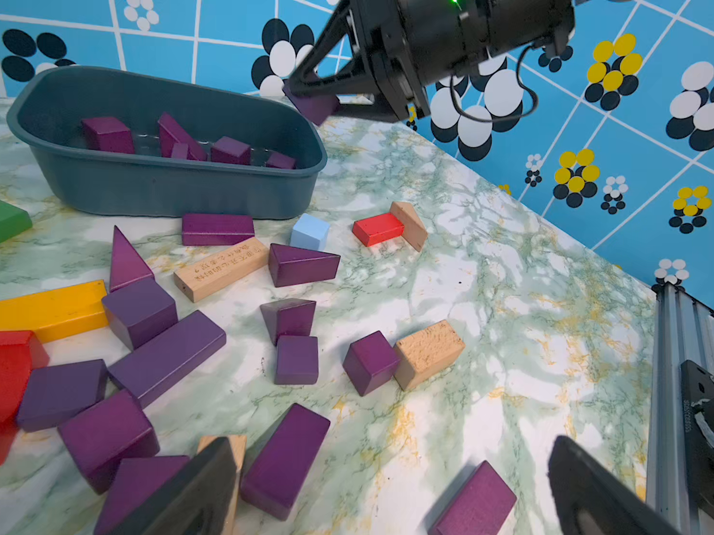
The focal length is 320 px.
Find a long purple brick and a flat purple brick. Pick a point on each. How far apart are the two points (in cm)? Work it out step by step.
Long purple brick: pixel (286, 458), depth ≈ 18.8 cm
Flat purple brick: pixel (473, 513), depth ≈ 20.3 cm
Gap across the image ≈ 12.0 cm
Depth gap = 20.3 − 18.8 = 1.5 cm
Straight-line distance = √(gap across the image² + depth gap²) = √(12.0² + 1.5²) = 12.1 cm
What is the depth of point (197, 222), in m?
0.299
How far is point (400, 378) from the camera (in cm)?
26.1
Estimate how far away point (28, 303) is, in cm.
20.2
